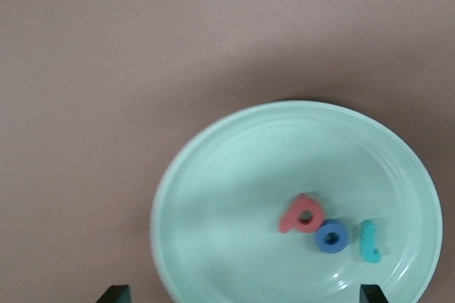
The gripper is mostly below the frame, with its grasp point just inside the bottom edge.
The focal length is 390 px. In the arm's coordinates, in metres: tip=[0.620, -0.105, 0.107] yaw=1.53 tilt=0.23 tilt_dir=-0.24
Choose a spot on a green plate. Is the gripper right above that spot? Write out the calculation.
Green plate: pixel (229, 224)
Where the gripper would land: (264, 183)
Error right in the image ~ -0.026 m
Error up in the image ~ -0.031 m
Image right, in the arm's axes = (cos(yaw), sin(yaw)) = (cos(1.53), sin(1.53)) = (0.041, 0.999)
Image up, in the arm's axes = (-sin(yaw), cos(yaw)) = (-0.999, 0.041)
Move = error right * image right + error up * image up = -0.026 * (0.041, 0.999) + (-0.031) * (-0.999, 0.041) = (0.030, -0.027) m
Target = tip + move = (0.620, -0.105) + (0.030, -0.027) = (0.650, -0.132) m
Length of the move = sqrt(0.030**2 + (-0.027)**2) = 0.040 m
Lined up (within 0.02 m)? 0.040 >= 0.02, so no
